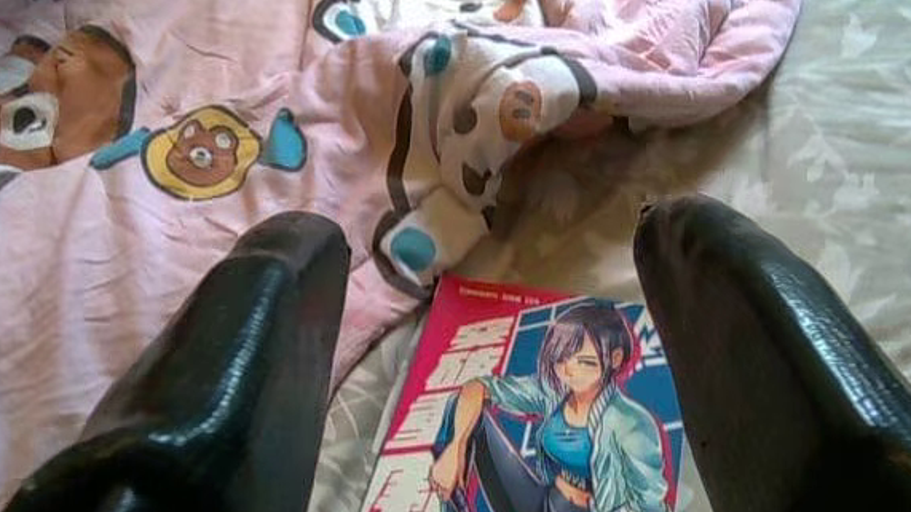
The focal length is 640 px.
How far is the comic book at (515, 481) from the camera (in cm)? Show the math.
Physical size ≈ 14.1 cm
Edge pixels: (376, 461), (673, 505)
Size in the image = √((673 − 376)² + (505 − 461)²) = 300 px
Depth = focal length × physical size / size in the image = 640 × 14.1 / 300 = 30.1 cm
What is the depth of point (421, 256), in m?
0.367
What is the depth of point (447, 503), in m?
0.301
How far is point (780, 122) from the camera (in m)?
0.427
